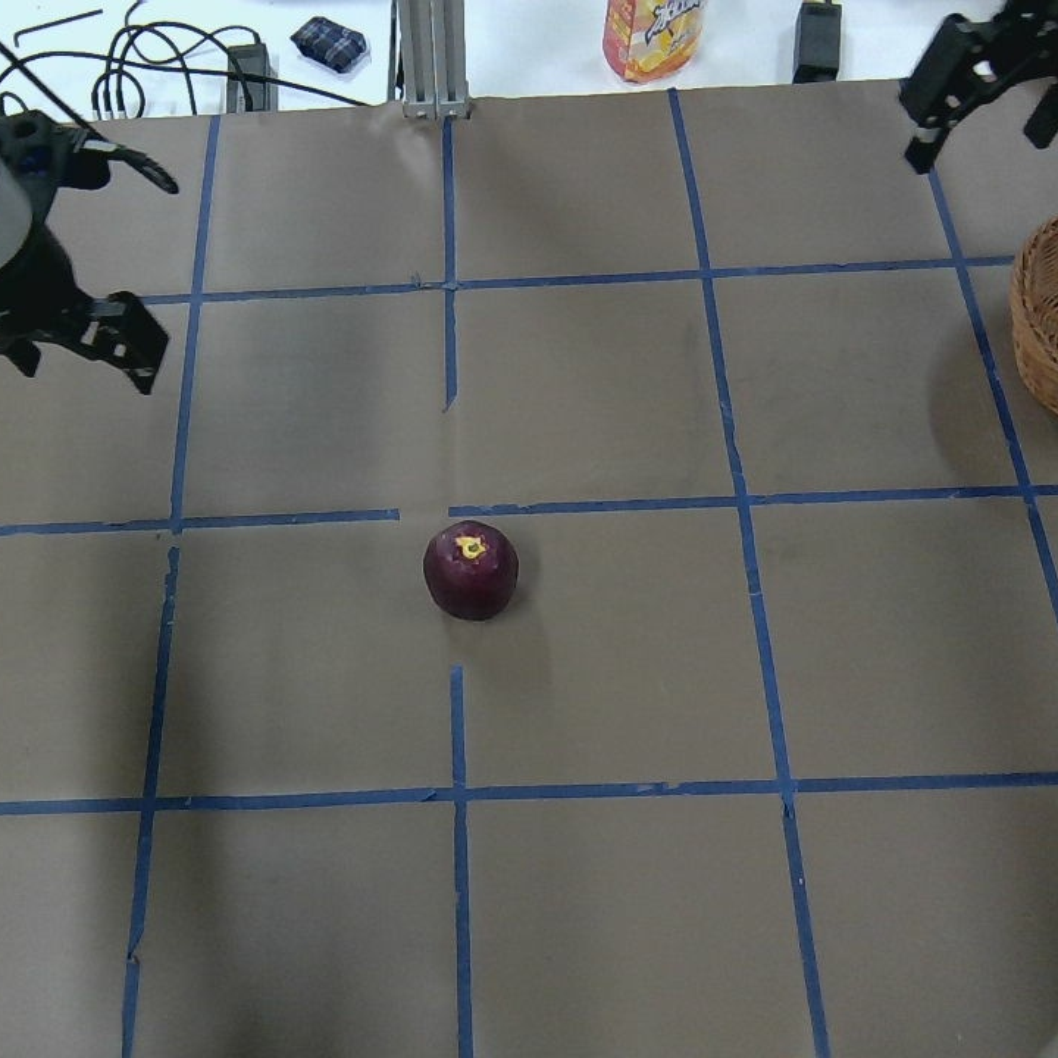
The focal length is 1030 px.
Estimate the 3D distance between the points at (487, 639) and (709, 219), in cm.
47.8
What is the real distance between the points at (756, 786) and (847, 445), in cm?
31.4
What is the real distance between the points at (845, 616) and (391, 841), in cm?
40.4
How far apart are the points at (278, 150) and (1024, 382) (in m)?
0.745
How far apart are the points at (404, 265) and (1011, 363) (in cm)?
55.5
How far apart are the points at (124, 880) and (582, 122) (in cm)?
83.1
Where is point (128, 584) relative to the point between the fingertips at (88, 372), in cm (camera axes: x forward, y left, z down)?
12.3, 0.7, 16.1
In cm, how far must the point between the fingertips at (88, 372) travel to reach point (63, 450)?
21.0
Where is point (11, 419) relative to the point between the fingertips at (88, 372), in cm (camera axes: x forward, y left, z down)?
19.8, 13.8, 1.3
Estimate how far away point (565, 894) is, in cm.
75.2
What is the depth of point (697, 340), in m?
0.943
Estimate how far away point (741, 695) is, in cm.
80.5
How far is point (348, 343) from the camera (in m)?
0.960
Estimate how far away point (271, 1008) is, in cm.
73.3
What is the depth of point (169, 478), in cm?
91.1
